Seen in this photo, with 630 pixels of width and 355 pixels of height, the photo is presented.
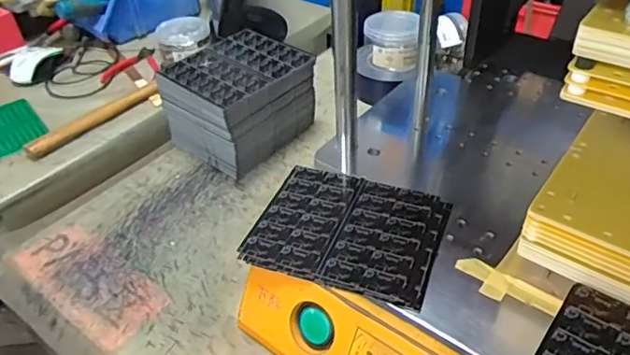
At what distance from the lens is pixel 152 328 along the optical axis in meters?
0.544

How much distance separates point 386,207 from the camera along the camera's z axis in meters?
0.543

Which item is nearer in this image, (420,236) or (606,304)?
(606,304)

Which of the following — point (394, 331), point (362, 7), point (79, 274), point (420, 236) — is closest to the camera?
point (394, 331)

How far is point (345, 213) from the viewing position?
0.541m

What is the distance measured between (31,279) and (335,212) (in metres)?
0.341

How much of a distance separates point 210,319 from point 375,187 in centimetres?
21.9

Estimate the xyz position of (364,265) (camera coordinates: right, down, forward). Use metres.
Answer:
(0.045, 0.081, 0.490)

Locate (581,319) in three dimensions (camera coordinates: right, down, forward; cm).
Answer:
(19.4, 10.4, 39.0)

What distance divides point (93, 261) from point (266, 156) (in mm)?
257

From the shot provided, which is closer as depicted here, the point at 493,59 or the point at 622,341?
the point at 622,341

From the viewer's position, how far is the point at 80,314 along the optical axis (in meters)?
0.554

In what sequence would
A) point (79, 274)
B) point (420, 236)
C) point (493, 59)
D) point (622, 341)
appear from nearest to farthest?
1. point (622, 341)
2. point (420, 236)
3. point (79, 274)
4. point (493, 59)

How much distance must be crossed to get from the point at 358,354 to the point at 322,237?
0.115 m

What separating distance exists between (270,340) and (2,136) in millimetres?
510

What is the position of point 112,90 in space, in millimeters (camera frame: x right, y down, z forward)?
(-326, -141, 864)

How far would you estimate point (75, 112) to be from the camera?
829 mm

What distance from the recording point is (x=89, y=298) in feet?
1.878

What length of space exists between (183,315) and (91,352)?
95 mm

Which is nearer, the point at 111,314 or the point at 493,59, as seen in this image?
the point at 111,314

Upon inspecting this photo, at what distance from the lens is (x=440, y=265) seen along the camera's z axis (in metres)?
0.487

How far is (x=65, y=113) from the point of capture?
82.0 cm

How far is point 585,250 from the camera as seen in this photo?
1.336ft
